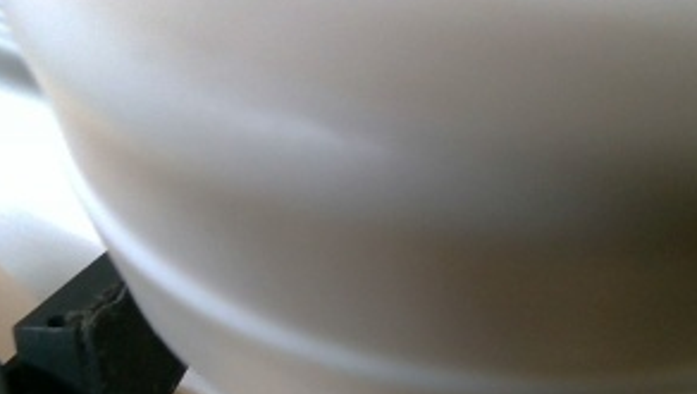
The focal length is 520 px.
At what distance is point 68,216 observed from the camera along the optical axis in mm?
178

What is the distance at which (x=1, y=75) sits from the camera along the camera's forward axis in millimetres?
236

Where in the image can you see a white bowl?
(459, 185)

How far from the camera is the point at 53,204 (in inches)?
7.14

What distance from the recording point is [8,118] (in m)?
0.215

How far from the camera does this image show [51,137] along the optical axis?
0.206 meters

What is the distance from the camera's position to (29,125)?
211mm

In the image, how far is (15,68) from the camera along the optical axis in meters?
0.239

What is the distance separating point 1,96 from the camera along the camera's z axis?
225 mm
